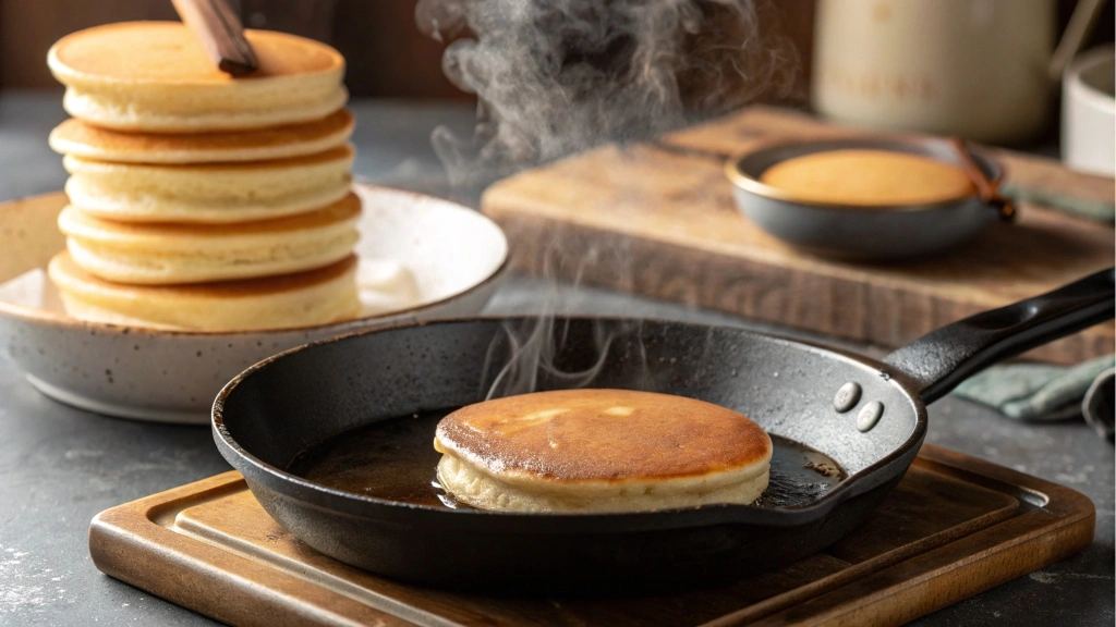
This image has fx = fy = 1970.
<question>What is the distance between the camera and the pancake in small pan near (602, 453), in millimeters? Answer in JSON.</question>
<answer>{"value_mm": 633}</answer>
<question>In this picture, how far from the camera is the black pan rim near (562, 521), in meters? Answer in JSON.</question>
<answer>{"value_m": 0.570}</answer>
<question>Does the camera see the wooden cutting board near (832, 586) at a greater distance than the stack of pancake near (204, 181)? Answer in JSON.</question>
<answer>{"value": false}</answer>
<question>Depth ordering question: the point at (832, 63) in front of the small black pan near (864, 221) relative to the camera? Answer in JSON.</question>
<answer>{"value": false}</answer>
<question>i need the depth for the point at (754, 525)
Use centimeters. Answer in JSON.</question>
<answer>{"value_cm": 58.5}</answer>
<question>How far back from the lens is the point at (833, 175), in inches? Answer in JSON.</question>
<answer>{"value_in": 39.5}</answer>
